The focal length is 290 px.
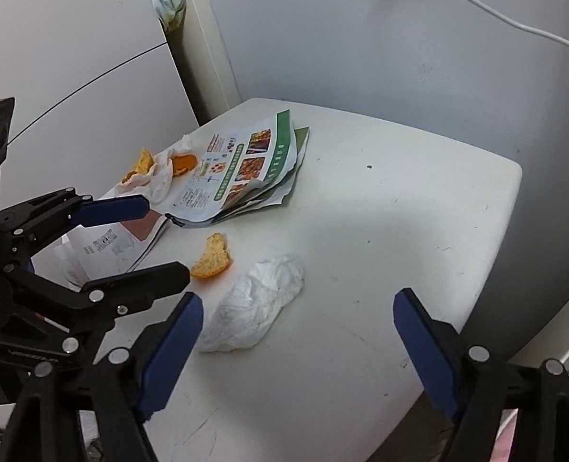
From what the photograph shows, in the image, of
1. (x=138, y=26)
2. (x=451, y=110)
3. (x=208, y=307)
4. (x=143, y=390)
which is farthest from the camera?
(x=138, y=26)

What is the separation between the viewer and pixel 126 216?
7.50 inches

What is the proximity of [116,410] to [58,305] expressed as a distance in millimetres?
67

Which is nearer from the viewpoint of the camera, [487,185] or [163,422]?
[163,422]

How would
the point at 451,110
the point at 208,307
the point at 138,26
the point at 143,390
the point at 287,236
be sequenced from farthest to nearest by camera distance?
the point at 138,26 > the point at 451,110 > the point at 287,236 > the point at 208,307 > the point at 143,390

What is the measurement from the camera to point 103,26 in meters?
0.299

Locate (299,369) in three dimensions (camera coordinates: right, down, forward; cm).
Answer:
(0.7, 6.9, 13.4)

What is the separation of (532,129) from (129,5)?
0.562 metres

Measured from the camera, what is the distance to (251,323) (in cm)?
15.3

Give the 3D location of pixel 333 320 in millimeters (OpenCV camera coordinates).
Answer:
(26, 48, 149)

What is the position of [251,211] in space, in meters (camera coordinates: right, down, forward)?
(-0.025, -0.015, 0.225)

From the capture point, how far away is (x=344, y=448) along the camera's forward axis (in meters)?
0.101

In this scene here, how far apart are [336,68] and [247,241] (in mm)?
250

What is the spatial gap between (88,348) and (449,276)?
0.595 ft

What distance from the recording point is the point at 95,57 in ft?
1.044

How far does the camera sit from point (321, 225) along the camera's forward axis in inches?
7.81

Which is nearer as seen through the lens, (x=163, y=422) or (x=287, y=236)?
(x=163, y=422)

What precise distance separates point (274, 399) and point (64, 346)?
3.84 inches

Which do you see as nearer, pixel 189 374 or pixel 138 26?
pixel 189 374

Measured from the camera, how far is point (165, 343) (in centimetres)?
8.0

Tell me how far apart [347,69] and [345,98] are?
40mm

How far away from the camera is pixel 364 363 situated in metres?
0.128

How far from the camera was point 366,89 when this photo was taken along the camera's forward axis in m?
0.307
